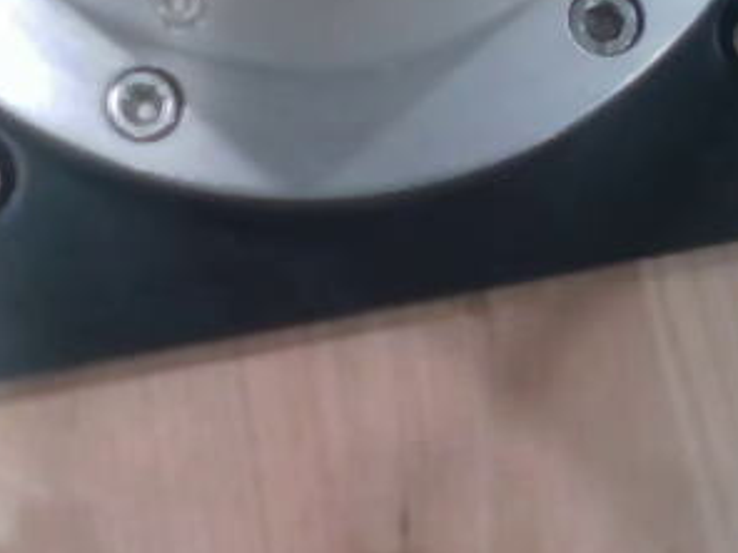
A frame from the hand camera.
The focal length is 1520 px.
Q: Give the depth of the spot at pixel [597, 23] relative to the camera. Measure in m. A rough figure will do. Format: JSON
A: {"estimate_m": 0.17}
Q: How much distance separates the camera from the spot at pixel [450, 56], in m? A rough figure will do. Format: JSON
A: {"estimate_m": 0.17}
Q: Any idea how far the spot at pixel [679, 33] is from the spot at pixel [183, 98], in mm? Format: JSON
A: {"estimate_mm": 57}
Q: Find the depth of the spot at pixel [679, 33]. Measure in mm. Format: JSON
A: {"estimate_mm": 174}
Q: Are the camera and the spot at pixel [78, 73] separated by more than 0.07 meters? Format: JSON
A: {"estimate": true}
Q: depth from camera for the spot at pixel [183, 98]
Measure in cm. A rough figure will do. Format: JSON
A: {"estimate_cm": 17}
